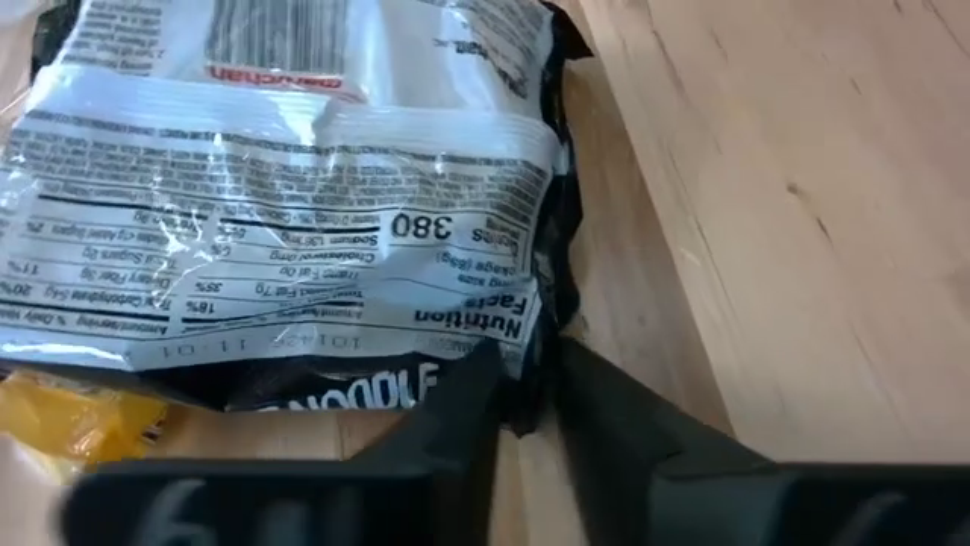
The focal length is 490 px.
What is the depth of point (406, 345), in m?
0.094
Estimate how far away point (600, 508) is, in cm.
7.5
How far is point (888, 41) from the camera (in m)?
0.118
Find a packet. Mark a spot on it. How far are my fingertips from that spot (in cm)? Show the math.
Where the fingertips would meet: pixel (534, 363), depth ≈ 11.0 cm
Packet: pixel (264, 258), depth ≈ 9.1 cm
Ahead = object depth - fingertip depth = 9.1 - 11.0 = -1.9 cm
Right of the fingertips ≈ -5.2 cm
Down from the fingertips ≈ -2.3 cm
Distance = √(ahead² + right² + down²) = √((-1.9)² + (-5.2)² + (-2.3)²) = 6.0 cm
